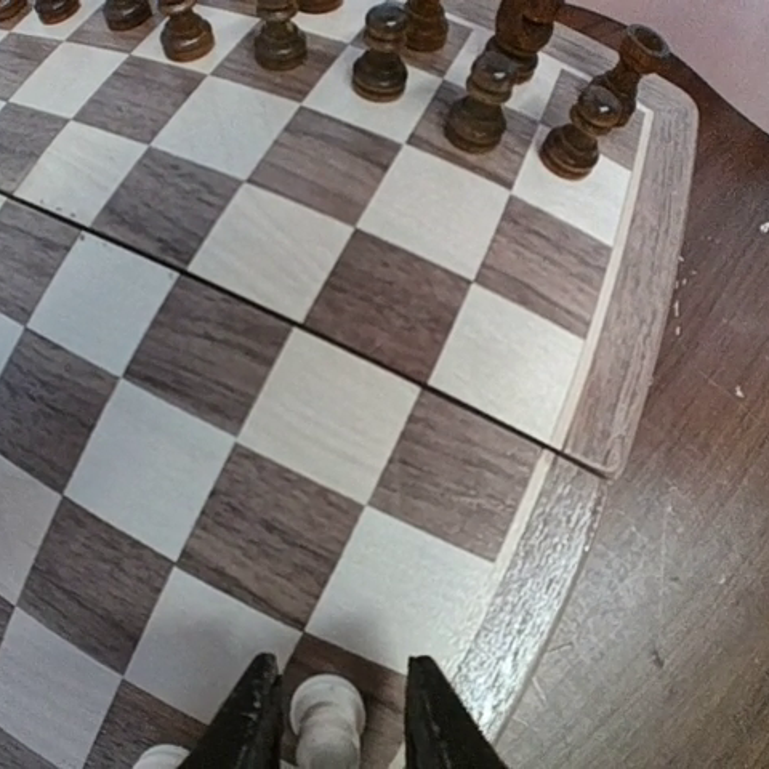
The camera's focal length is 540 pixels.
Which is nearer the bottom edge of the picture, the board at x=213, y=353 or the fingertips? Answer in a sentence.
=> The fingertips are closer to the bottom edge than the board at x=213, y=353.
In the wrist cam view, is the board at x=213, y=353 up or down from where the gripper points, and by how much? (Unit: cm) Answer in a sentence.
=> According to the wrist camera, the board at x=213, y=353 sits relative to the claw's center line at 4.8 centimeters up.
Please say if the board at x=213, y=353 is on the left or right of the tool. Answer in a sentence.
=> In this image, the board at x=213, y=353 sits on the gripper's left.
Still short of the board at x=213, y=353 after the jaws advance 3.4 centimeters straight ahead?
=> Yes
